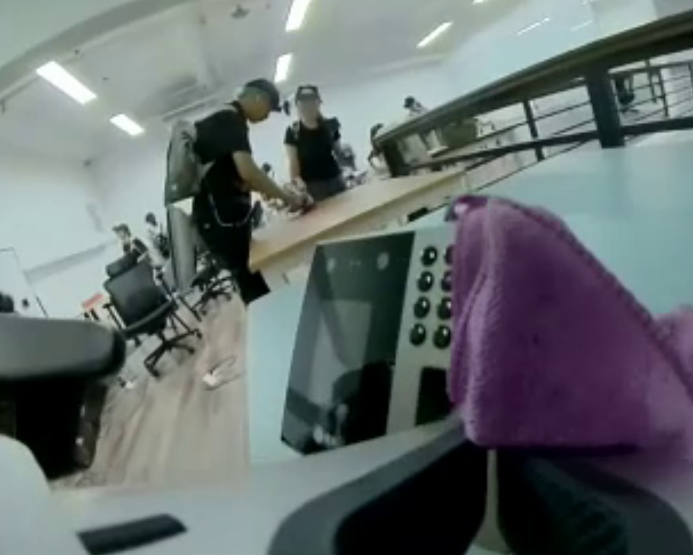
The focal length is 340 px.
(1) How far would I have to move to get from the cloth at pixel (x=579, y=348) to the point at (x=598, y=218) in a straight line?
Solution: It's about 35.4 centimetres.
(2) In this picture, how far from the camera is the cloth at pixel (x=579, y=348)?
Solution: 8.3 centimetres from the camera.
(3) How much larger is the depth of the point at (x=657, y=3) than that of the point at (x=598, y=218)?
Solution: That's about 220.5 centimetres.
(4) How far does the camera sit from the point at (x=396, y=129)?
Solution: I'd say 183.6 centimetres.
